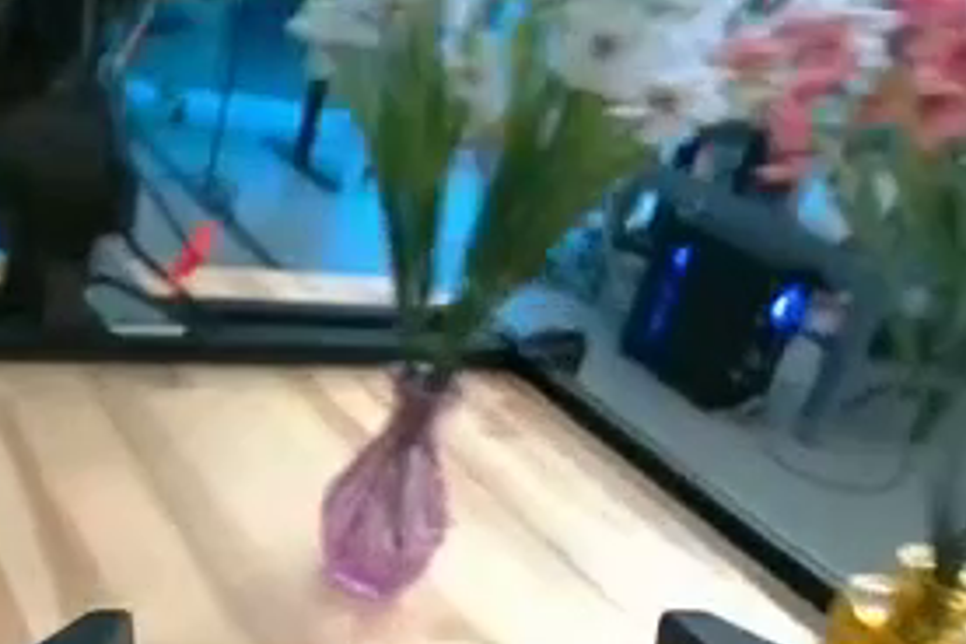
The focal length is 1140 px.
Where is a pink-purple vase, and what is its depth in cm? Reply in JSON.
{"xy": [386, 516], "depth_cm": 54.3}
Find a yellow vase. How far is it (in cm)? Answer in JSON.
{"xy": [915, 628], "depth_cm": 50.3}
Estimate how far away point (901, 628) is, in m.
0.51
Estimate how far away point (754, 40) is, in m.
0.43
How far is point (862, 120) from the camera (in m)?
0.45
